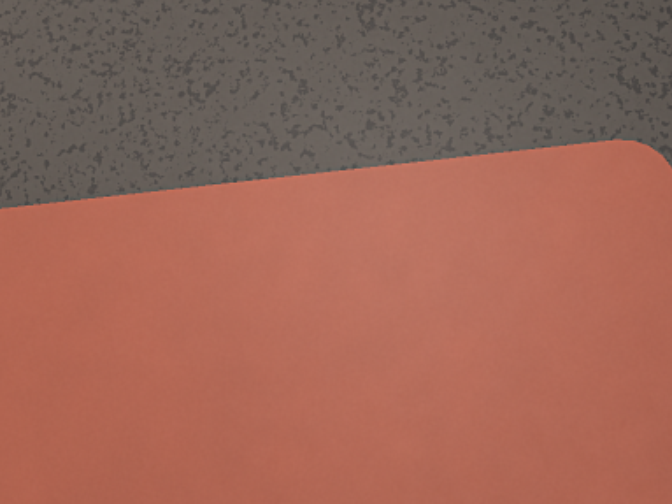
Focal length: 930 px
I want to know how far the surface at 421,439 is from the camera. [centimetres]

I'd say 30 centimetres.

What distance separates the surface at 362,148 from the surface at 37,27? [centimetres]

That's roughly 13 centimetres.

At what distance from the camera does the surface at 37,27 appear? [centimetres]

It's roughly 34 centimetres from the lens.

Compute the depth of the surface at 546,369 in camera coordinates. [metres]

Close to 0.30 metres.

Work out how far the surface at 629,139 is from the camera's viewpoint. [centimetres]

That's 31 centimetres.

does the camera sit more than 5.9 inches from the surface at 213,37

Yes

